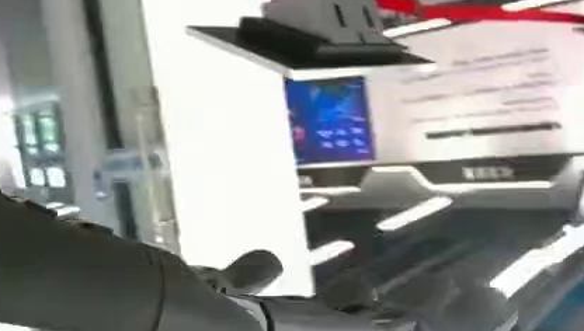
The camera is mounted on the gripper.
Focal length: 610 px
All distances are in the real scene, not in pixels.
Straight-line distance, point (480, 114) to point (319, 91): 254 cm.
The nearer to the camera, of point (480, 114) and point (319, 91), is point (480, 114).
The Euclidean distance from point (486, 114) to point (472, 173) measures 80 cm.
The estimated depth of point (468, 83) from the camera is 762 cm.
